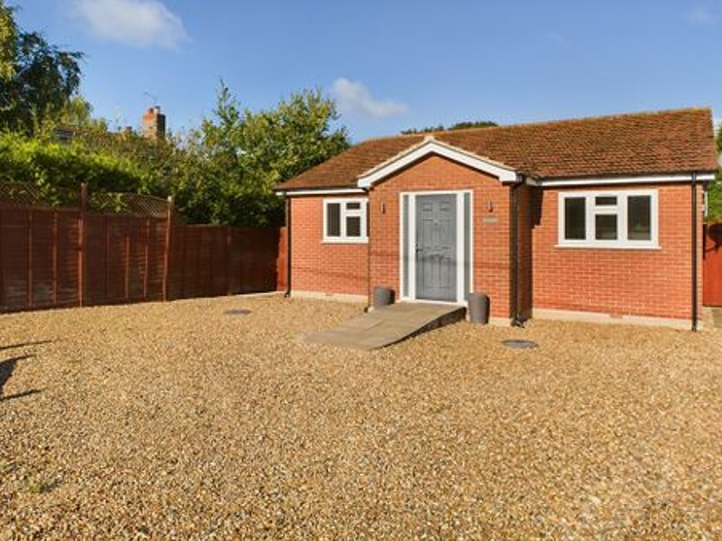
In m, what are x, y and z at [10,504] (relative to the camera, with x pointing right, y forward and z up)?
(-2.29, 3.81, -1.54)

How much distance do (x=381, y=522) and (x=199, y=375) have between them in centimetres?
433

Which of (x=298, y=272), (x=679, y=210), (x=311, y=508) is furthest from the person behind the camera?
(x=298, y=272)

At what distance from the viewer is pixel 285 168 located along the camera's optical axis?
22020mm

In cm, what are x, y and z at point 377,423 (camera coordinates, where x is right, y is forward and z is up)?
(16, 542, -147)

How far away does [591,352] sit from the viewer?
8.54m

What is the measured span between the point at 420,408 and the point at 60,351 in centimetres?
566

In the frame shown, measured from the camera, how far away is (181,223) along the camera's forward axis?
15766mm

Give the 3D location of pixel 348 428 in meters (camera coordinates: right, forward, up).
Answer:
(-0.11, 5.29, -1.48)

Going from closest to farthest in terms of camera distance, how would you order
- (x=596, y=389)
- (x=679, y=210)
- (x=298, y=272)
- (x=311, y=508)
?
(x=311, y=508) < (x=596, y=389) < (x=679, y=210) < (x=298, y=272)

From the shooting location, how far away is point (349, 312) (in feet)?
41.8

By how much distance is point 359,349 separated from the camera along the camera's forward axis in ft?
28.6

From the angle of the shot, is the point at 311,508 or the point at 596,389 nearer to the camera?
the point at 311,508

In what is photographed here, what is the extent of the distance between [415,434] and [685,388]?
373 cm

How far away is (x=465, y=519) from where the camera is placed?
3.58 metres

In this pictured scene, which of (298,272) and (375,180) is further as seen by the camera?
(298,272)

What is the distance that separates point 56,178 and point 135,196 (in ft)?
6.18

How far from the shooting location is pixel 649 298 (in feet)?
35.9

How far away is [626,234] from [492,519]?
9.08 m

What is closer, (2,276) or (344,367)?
(344,367)

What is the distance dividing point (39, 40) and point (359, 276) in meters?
16.8

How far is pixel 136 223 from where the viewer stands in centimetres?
1413

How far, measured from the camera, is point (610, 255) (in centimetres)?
1124
